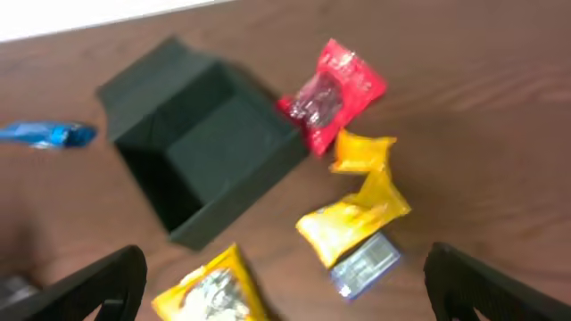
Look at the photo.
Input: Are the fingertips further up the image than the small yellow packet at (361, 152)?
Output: Nope.
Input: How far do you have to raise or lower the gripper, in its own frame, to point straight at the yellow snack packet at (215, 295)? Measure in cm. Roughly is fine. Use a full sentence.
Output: From the hand camera's perspective, the yellow snack packet at (215, 295) is offset from the gripper centerline by 21 centimeters down.
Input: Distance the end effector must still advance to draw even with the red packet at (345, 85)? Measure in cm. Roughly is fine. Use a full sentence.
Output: Only counting the approach direction, the red packet at (345, 85) is forward of the fingertip plane by 35 centimeters.
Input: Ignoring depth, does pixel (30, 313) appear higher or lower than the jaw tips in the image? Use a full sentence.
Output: Pixel (30, 313) is lower in the image.
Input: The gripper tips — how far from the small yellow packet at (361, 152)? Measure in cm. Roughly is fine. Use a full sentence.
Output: The small yellow packet at (361, 152) is located 30 centimeters from the end effector's fingertips.
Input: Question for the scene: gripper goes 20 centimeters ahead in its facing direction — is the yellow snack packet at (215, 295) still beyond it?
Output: nope
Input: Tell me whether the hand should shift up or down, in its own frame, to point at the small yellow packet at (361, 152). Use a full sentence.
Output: In the tool frame, pointing straight at the small yellow packet at (361, 152) requires the gripper to move down.
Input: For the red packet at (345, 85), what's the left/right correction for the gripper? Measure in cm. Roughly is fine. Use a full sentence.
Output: The left/right displacement of the red packet at (345, 85) relative to the tool tip is 9 centimeters right.
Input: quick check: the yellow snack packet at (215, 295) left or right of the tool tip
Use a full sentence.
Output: In the photo, the yellow snack packet at (215, 295) is found to the left of the gripper.
